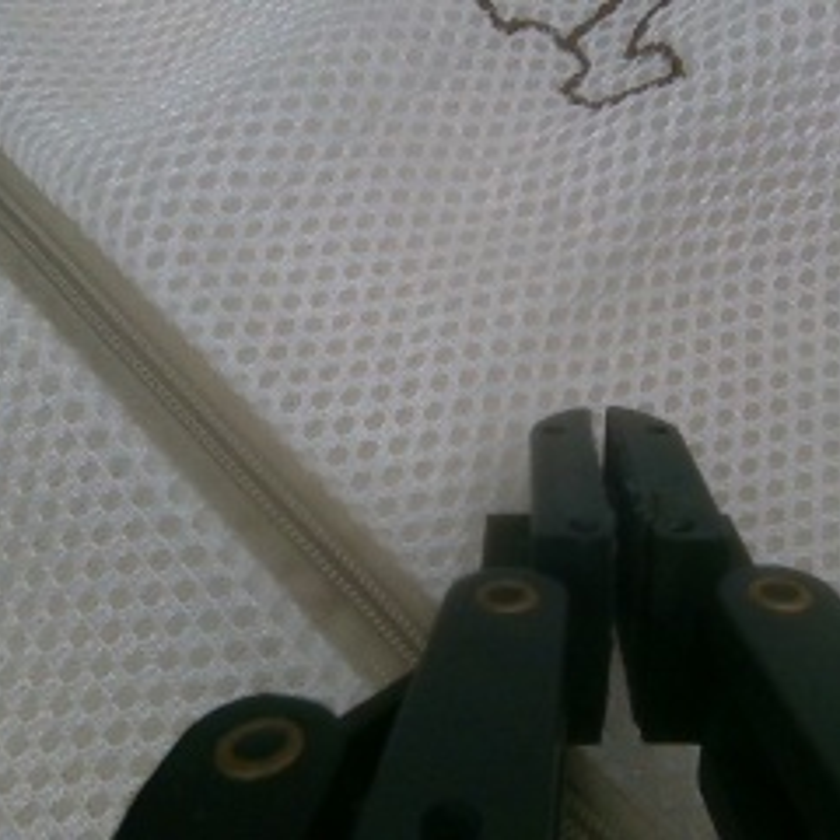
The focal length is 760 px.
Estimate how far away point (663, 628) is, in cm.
7.5
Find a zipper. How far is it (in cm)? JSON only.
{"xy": [365, 603], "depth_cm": 9.6}
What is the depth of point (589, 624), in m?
0.077
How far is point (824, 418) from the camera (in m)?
0.111
